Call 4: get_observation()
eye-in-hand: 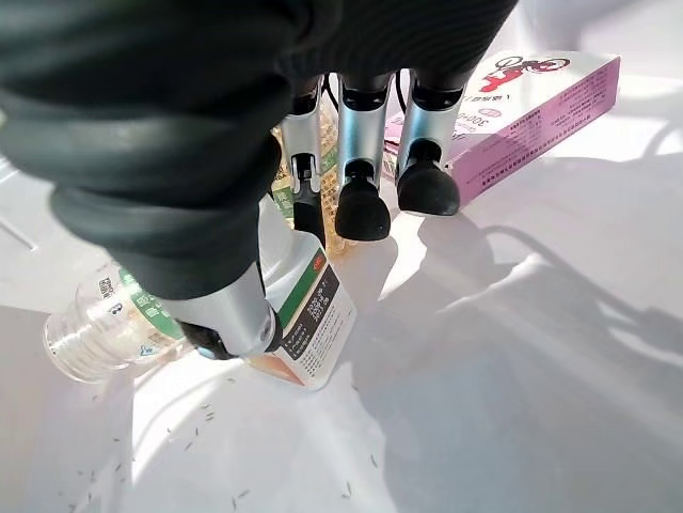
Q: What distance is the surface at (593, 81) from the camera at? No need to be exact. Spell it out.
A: sixteen centimetres
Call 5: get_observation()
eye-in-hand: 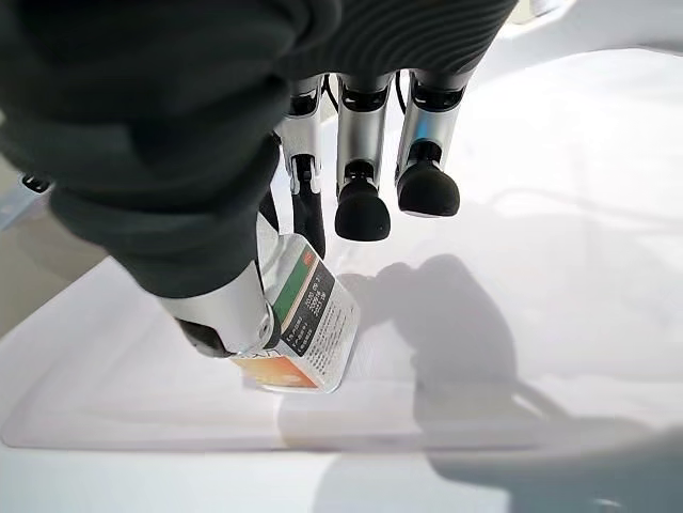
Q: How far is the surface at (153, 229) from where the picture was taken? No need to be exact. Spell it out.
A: five centimetres
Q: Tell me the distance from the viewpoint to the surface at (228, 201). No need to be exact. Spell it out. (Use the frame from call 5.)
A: five centimetres
